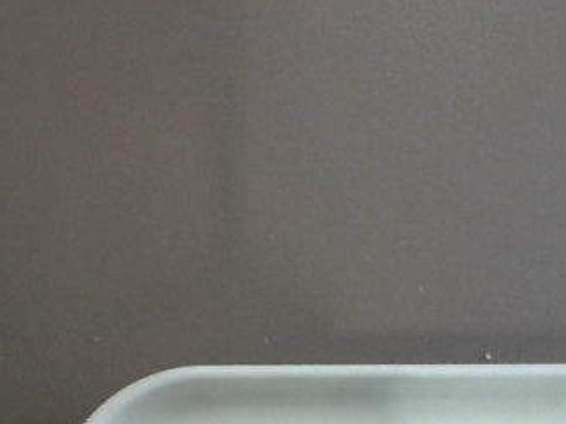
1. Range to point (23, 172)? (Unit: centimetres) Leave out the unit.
19.5
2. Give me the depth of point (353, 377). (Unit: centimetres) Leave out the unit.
19.7
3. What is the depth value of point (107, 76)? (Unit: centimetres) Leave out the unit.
20.3
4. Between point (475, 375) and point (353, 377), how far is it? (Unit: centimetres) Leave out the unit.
3.1
